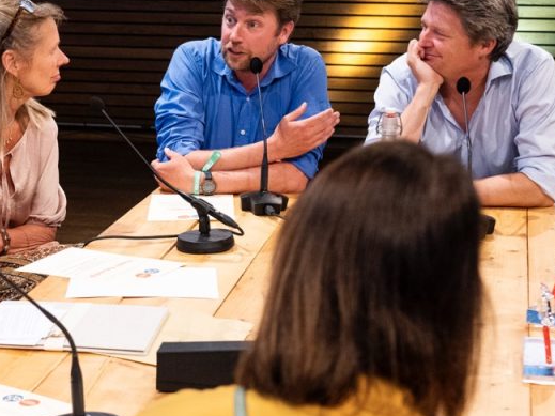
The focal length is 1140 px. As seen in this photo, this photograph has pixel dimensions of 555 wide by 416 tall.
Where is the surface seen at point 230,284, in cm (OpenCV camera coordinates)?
(-11, 18, 260)

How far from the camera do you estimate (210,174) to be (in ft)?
11.5

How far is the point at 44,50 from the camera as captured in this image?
3.19 meters

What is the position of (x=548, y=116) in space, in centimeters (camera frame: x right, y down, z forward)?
(81, -27, 350)

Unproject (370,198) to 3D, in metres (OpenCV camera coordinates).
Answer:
(0.09, -0.01, 1.12)

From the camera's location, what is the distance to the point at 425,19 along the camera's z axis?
11.9 feet

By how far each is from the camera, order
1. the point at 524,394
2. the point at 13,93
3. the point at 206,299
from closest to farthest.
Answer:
the point at 524,394 < the point at 206,299 < the point at 13,93

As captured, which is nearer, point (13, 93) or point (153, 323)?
point (153, 323)

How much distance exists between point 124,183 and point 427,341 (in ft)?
19.5

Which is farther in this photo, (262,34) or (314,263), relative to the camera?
(262,34)

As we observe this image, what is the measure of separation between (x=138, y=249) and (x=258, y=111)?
1126 mm

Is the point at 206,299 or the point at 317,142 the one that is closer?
the point at 206,299

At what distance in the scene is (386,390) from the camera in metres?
1.13

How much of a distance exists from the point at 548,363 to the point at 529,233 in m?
1.06

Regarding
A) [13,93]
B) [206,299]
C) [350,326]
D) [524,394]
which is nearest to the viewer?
[350,326]

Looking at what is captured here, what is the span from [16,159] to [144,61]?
491cm

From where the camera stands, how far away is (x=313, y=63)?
392 cm

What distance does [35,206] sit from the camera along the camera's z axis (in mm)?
3365

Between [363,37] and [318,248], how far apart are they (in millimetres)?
6798

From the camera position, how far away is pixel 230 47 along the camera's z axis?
380 cm

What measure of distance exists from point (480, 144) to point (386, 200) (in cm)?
257

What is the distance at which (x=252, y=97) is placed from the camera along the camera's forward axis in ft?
12.8

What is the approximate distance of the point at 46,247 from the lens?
3.31 m
